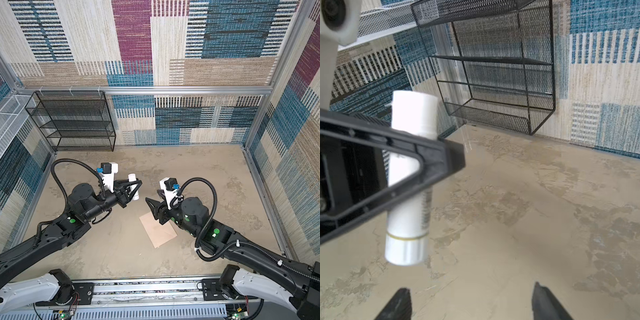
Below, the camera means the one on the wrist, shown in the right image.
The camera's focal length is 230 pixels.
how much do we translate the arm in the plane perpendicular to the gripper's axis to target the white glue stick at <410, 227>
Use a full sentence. Move 3.2 cm to the left and 0.8 cm up to align with the white glue stick at <410, 227>.
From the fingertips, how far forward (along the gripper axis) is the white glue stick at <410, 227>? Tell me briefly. Approximately 3.7 cm.
